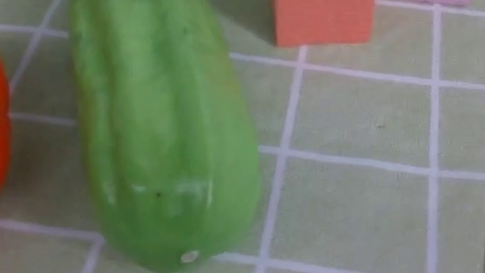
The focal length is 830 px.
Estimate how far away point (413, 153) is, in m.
0.269
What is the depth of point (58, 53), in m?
0.300
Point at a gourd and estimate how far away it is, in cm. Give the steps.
Pixel: (165, 122)
Edge pixels: (78, 126), (242, 90)
Span in pixels = √((242 - 78)² + (126 - 90)²) = 168 px
Actual span ≈ 4.7 cm
Depth = focal length · actual span / span in pixels = 830 · 4.7 / 168 = 23.2 cm
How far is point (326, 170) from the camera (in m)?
0.264
